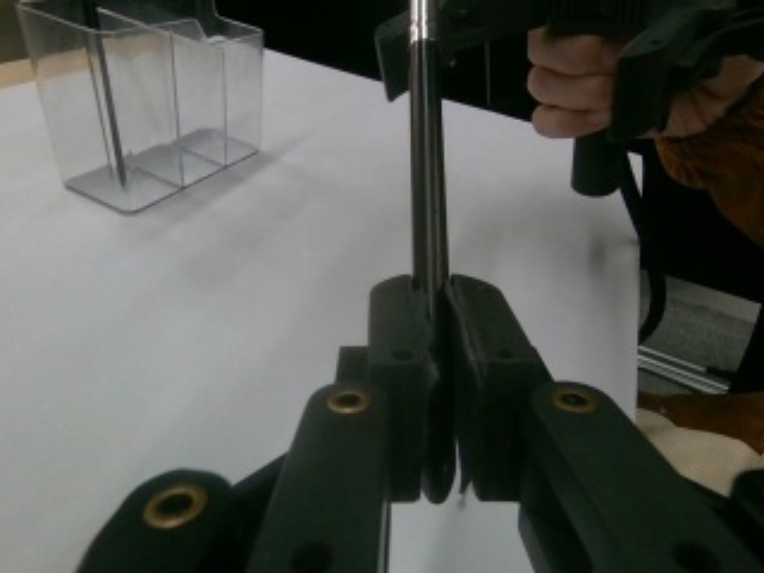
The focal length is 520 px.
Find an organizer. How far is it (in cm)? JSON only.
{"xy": [149, 72], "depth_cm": 27.0}
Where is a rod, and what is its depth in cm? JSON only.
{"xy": [426, 99], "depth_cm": 11.1}
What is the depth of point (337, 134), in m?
0.441
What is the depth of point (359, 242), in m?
0.318
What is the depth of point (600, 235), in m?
0.377
